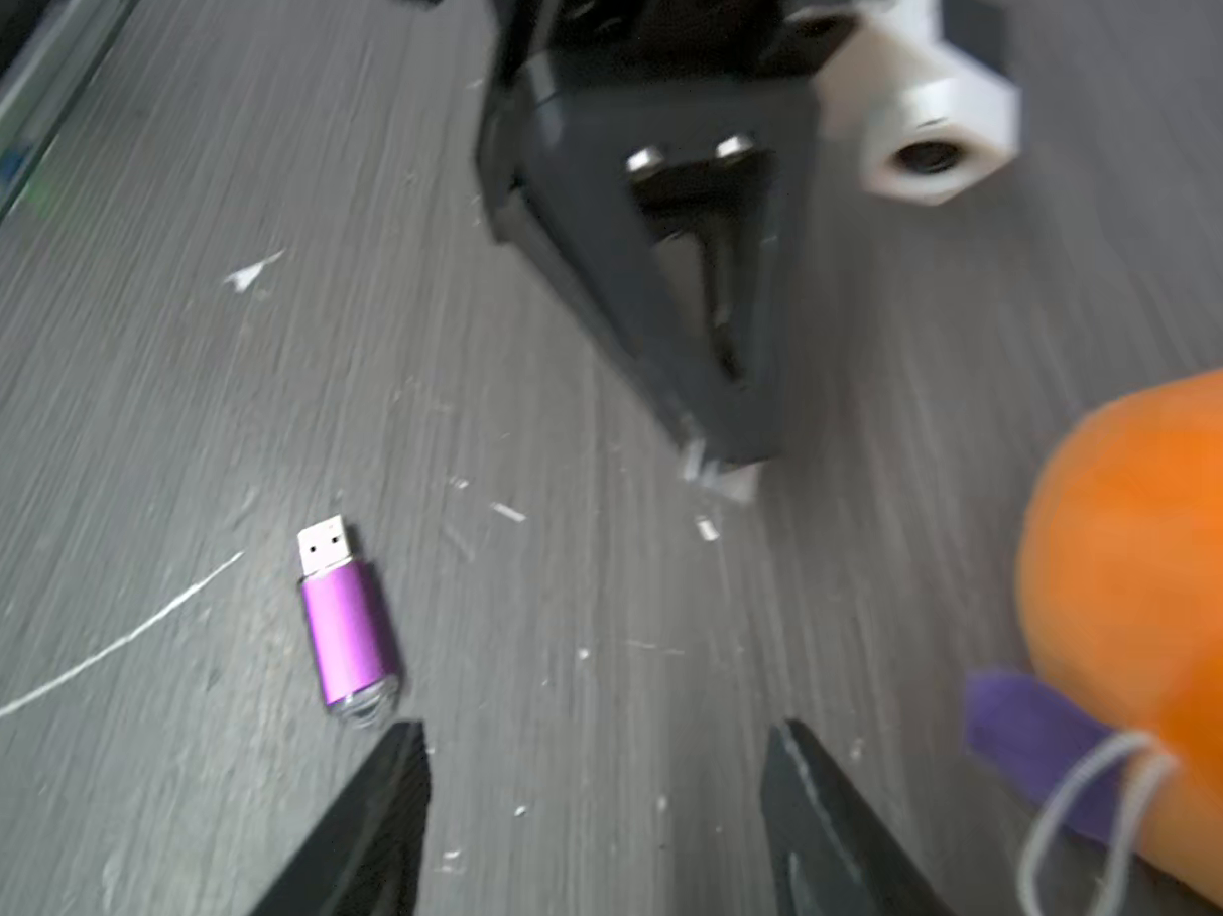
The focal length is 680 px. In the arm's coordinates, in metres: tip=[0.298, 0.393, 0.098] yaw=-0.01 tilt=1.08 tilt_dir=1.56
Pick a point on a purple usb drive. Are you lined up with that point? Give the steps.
Purple usb drive: at (337, 583)
Where the gripper would land, going straight down: (604, 801)
Error right in the image ≈ -0.071 m
Error up in the image ≈ 0.044 m
Image right, in the arm's axes = (cos(yaw), sin(yaw)) = (cos(-0.01), sin(-0.01)) = (1.000, -0.010)
Image up, in the arm's axes = (-sin(yaw), cos(yaw)) = (0.010, 1.000)
Move = error right × image right + error up × image up = -0.071 × (1.000, -0.010) + 0.044 × (0.010, 1.000) = (-0.071, 0.045) m
Target = tip + move = (0.298, 0.393) + (-0.071, 0.045) = (0.227, 0.438) m
Distance to move = √((-0.071)² + 0.045²) = 0.084 m
Lined up (within 0.02 m)? 0.084 ≥ 0.02, so no
